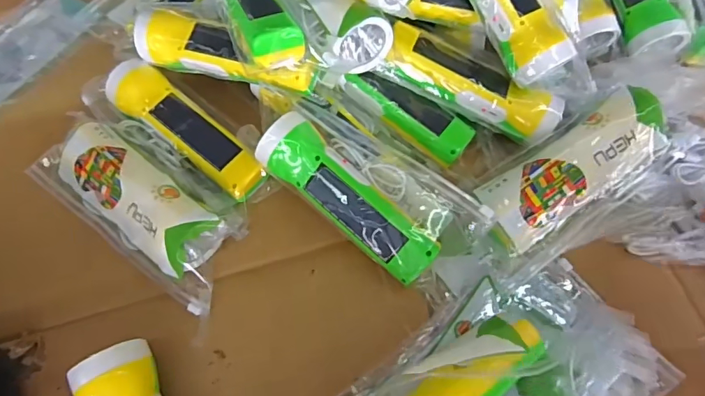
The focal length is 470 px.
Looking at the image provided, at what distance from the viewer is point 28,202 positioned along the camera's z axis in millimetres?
460

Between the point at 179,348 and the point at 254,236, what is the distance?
108 mm

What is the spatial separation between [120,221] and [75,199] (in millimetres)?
62

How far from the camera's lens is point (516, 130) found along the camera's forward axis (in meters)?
0.423

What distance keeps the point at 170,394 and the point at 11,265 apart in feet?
0.698

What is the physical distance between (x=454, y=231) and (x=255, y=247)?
0.563 ft

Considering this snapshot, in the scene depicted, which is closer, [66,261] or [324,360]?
[324,360]

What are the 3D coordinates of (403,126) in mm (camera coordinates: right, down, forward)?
(46, -65, 427)

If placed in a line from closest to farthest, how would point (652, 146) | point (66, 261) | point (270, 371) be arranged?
point (270, 371)
point (652, 146)
point (66, 261)

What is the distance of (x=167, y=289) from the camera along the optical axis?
0.381 meters

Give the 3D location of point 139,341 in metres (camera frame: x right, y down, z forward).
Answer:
(-0.156, 0.106, 0.348)

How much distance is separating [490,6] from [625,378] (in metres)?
0.314

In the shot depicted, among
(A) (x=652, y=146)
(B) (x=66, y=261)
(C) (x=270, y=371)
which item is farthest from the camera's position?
(B) (x=66, y=261)

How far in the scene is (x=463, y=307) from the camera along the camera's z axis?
1.266 feet

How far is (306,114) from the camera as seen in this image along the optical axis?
1.321ft

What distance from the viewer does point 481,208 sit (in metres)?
0.366

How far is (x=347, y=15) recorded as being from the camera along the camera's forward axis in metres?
0.365

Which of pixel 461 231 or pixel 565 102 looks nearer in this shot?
pixel 461 231

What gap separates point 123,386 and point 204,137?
0.679 feet

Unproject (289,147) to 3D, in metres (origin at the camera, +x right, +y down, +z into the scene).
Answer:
(-0.050, -0.040, 0.378)

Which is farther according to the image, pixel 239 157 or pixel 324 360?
pixel 239 157

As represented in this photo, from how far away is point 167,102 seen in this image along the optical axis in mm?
428

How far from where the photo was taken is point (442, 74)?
1.365 feet
